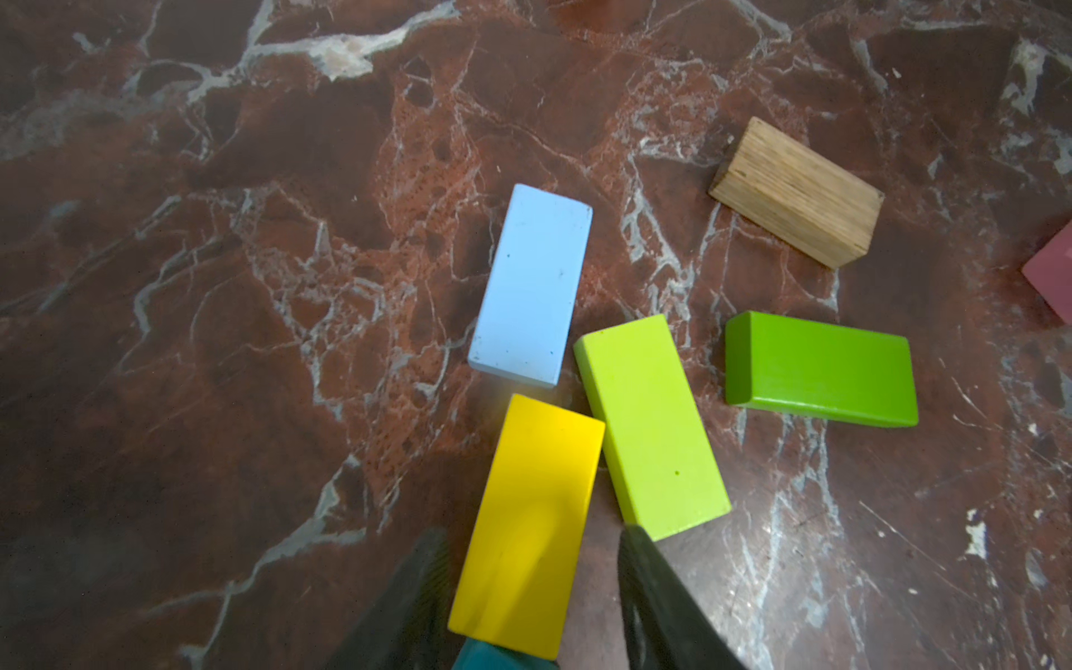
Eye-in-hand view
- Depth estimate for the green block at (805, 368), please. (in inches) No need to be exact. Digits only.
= 5
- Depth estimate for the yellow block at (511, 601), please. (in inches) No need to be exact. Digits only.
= 4
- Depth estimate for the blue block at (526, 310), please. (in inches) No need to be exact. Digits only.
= 5
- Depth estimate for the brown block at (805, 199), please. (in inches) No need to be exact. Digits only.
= 6
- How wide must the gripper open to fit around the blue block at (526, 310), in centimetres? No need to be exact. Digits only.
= 3
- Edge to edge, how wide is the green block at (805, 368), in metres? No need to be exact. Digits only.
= 0.03
